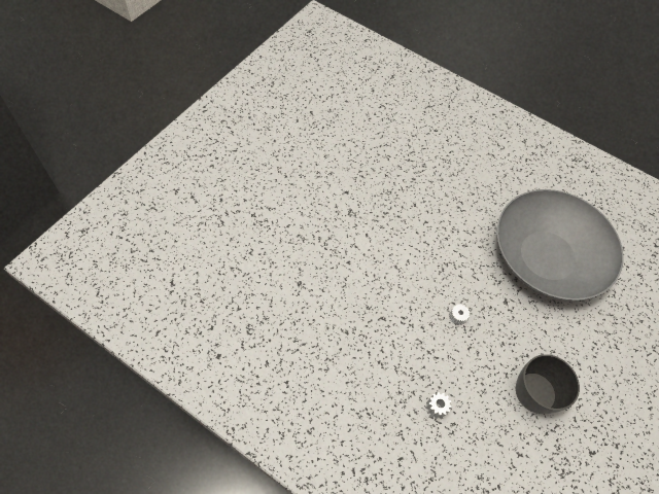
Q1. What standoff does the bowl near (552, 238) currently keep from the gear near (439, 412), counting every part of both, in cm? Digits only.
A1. 20

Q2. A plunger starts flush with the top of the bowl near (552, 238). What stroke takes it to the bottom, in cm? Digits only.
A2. 4

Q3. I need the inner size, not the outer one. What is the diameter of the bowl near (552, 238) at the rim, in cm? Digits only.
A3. 18

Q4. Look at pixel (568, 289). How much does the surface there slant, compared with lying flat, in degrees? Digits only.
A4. 33

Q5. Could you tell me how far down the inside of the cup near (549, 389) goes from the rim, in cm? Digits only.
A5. 5

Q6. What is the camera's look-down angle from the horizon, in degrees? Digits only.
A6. 60

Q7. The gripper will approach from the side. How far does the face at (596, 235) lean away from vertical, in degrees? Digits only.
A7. 50

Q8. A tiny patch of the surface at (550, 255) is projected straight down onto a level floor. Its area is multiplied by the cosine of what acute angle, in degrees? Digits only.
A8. 0

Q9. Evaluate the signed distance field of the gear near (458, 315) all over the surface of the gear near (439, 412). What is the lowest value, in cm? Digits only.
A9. 11

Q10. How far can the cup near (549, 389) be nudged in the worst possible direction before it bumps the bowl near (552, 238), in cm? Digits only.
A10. 9

